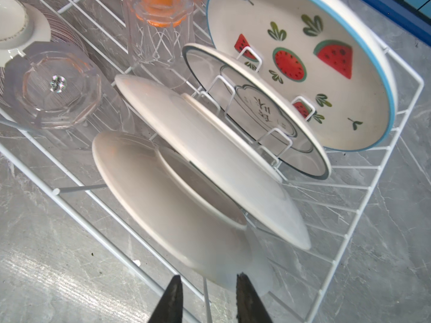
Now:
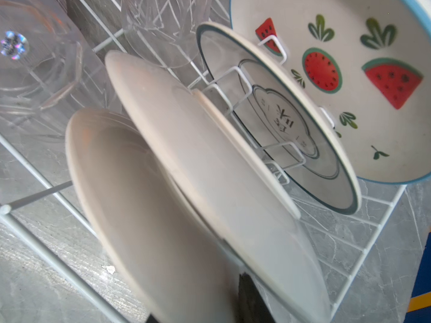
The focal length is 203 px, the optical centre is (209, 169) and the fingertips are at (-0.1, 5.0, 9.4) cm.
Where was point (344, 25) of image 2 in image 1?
[290, 24]
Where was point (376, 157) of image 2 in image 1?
[355, 128]
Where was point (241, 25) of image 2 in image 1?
[222, 44]
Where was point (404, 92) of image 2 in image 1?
[347, 63]
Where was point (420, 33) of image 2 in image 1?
[331, 17]
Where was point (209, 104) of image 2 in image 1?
[200, 105]
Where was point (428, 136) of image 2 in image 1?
[375, 94]
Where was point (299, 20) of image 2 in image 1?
[260, 29]
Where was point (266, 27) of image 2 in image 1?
[240, 41]
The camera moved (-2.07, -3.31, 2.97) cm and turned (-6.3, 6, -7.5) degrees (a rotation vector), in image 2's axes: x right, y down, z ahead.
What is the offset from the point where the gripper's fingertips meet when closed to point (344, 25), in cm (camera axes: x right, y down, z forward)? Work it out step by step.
Same point in image 1: (290, 24)
Lens distortion: small
With the camera's turn undone = (290, 24) rotated by (6.3, -6, 7.5) degrees = (292, 6)
Disparity in x = 292 − 344 = -52 px
Pixels from centre = 292 − 209 = 83 px
Depth = (focal length × move right − pixels from centre × move ahead) / disparity = (203 × (-2.07) − 83 × 2.97) / (-52) = (-420.21 − 246.51) / (-52) = -666.72 / (-52) = 12.8 cm
Right of the camera ≈ 8.6 cm
Down from the camera ≈ -8.5 cm
Offset = (right, down, depth) − fingertips = (8.6, -8.5, 12.8) − (-0.1, 5.0, 9.4) = (8.7, -13.5, 3.4) cm
Between the fingers? no
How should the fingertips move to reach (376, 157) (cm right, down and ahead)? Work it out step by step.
Same point in image 1: (355, 128)
Lens distortion: small
With the camera's turn undone = (355, 128) rotated by (6.3, -6, 7.5) degrees = (333, 125)
Disparity in x = 333 − 376 = -43 px
Pixels from centre = 333 − 209 = 124 px
Depth = (focal length × move right − pixels from centre × move ahead) / disparity = (203 × (-2.07) − 124 × 2.97) / (-43) = (-420.21 − 368.28) / (-43) = -788.49 / (-43) = 18.3 cm
Right of the camera = (x − centre x) × depth / focal length = (376 − 209) × 18.3 / 203 = 15.1 cm
Down from the camera = (y − centre y) × depth / focal length = (157 − 169) × 18.3 / 203 = -1.1 cm
Offset = (right, down, depth) − fingertips = (15.1, -1.1, 18.3) − (-0.1, 5.0, 9.4) = (15.2, -6.1, 8.9) cm
Between the fingers? no
